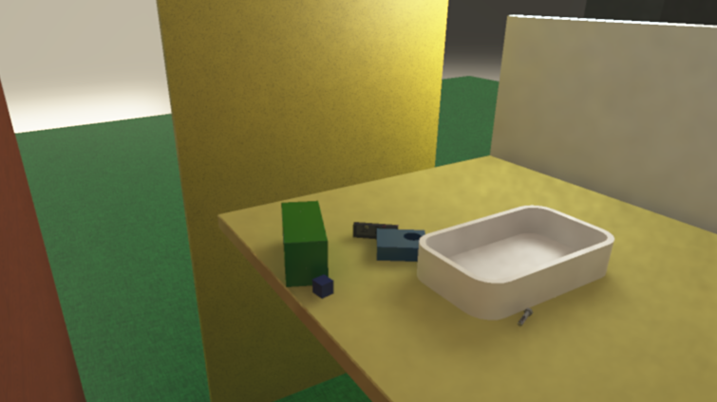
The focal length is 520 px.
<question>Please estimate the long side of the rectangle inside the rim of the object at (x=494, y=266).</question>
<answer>252 millimeters</answer>
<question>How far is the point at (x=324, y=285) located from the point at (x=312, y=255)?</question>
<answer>47 millimeters</answer>
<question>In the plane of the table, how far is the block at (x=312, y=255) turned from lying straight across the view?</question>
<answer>81 deg</answer>
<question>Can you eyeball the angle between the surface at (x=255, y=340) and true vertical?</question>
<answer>0 deg</answer>
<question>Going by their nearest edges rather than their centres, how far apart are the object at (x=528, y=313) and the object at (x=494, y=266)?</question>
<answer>5 millimeters</answer>
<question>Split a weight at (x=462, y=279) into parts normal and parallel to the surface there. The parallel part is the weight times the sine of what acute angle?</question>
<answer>89 deg</answer>
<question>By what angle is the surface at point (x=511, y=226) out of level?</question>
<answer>90 deg</answer>
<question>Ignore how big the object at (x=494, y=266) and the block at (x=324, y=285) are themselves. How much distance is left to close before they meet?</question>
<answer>131 millimeters</answer>
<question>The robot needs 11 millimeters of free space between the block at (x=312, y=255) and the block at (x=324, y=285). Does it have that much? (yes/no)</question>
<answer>no</answer>
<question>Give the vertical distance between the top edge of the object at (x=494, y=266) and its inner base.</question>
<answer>47 millimeters</answer>
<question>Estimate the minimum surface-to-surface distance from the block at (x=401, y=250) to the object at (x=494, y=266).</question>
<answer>8 millimeters</answer>
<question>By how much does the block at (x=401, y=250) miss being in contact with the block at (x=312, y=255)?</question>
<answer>83 millimeters</answer>
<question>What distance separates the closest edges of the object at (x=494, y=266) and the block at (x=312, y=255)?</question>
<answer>134 millimeters</answer>
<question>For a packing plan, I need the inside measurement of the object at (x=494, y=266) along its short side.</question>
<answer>141 millimeters</answer>
